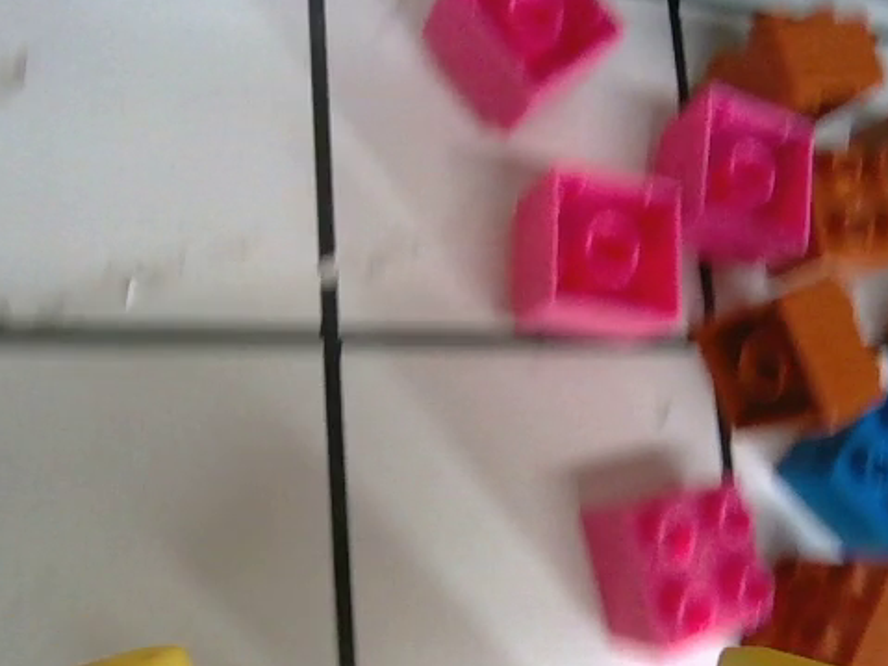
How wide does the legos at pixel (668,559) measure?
The width across the legos at pixel (668,559) works out to 3.6 centimeters.
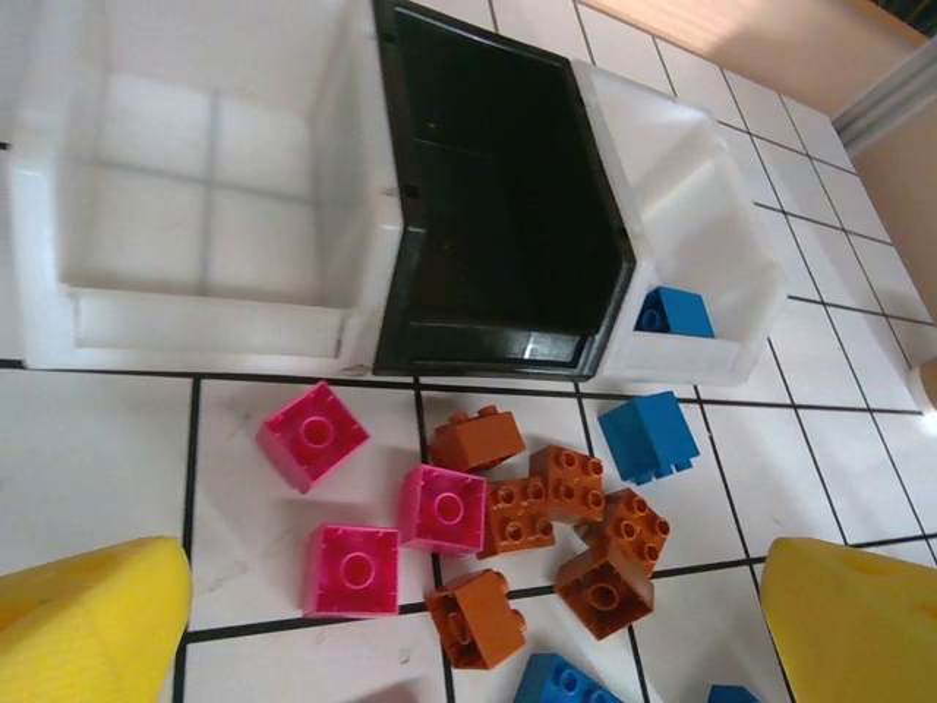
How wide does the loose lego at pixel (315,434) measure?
The width across the loose lego at pixel (315,434) works out to 3.6 centimeters.
